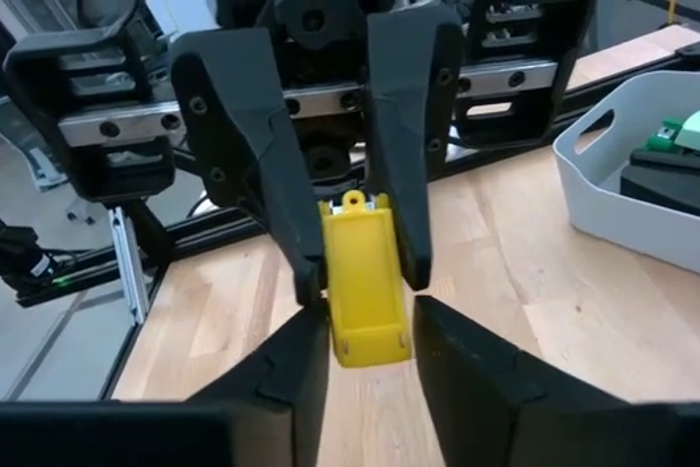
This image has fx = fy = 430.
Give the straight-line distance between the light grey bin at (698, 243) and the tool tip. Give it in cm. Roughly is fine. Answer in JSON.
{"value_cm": 30}

